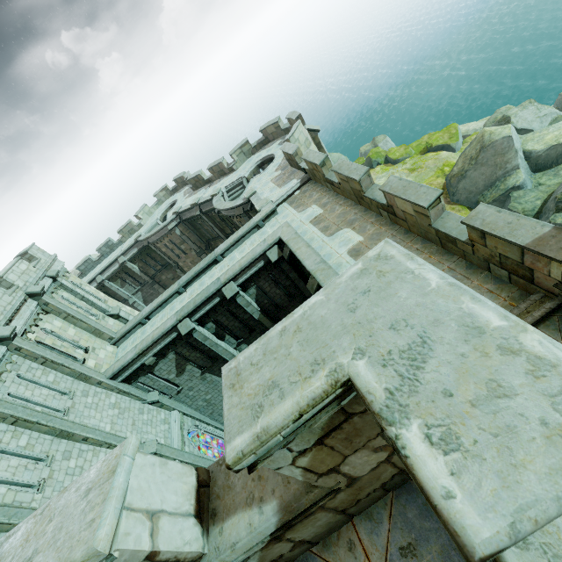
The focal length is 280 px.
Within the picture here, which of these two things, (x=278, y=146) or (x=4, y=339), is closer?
(x=4, y=339)

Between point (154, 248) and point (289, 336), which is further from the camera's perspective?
point (154, 248)

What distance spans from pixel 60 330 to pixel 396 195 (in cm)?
1853

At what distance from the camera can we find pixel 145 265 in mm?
34812

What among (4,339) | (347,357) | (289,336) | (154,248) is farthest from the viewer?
(154,248)

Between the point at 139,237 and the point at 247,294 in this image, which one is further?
the point at 139,237

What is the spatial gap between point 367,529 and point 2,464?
1418 cm

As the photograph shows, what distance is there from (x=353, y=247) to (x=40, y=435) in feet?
50.0

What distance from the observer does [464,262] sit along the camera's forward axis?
27.9ft

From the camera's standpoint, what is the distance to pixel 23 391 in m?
12.3

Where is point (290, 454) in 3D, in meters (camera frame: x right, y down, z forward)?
(0.05, 0.85, 1.38)

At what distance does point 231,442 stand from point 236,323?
630 inches

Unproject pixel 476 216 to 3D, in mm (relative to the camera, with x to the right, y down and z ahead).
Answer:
(4911, -1622, 7062)

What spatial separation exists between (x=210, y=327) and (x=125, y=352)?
5.90 metres

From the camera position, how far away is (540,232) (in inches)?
233

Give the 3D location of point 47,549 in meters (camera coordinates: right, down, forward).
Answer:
(-1.32, 1.52, 1.59)

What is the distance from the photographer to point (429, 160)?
2695 cm

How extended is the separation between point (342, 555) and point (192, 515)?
46.4 inches

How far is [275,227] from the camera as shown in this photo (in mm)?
16562

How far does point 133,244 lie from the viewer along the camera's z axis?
108 feet

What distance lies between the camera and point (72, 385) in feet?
47.1

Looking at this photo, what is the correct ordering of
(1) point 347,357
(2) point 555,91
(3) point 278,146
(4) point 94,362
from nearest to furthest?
1. (1) point 347,357
2. (4) point 94,362
3. (3) point 278,146
4. (2) point 555,91

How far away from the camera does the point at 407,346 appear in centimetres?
117
